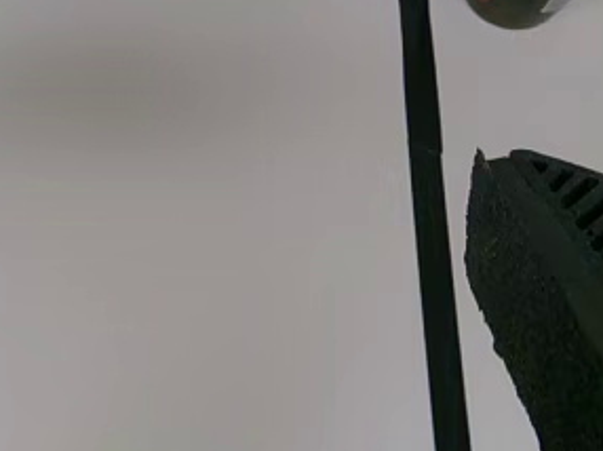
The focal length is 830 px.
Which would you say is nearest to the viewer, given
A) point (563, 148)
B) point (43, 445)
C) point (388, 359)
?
point (43, 445)

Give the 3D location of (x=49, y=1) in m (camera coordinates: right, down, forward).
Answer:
(-0.156, -0.138, 0.491)

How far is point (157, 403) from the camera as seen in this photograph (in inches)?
16.75

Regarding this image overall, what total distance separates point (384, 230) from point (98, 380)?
0.562 feet

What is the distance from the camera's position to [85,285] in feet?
1.44

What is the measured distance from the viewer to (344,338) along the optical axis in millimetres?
444

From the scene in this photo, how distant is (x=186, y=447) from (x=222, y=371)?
4.0cm

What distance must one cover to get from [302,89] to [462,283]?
0.467 ft

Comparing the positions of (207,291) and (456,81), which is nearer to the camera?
(207,291)

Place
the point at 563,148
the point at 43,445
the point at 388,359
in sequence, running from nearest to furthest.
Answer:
the point at 43,445 → the point at 388,359 → the point at 563,148

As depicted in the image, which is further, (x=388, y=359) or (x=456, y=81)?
(x=456, y=81)

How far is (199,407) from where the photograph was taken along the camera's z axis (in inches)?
16.81

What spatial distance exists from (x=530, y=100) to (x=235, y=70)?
17.6 cm

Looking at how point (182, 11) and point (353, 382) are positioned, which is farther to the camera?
point (182, 11)

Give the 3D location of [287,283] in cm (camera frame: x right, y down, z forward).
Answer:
(-0.8, 3.0, 45.0)

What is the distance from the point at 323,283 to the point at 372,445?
84 mm

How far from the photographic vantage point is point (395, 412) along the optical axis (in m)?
0.43

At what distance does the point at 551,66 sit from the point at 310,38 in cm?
14.7

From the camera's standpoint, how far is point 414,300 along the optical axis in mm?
453

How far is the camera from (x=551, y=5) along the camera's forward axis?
480 millimetres

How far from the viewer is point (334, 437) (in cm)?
42.8

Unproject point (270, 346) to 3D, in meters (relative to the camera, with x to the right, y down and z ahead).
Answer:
(-0.016, 0.062, 0.439)

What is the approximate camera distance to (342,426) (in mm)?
431
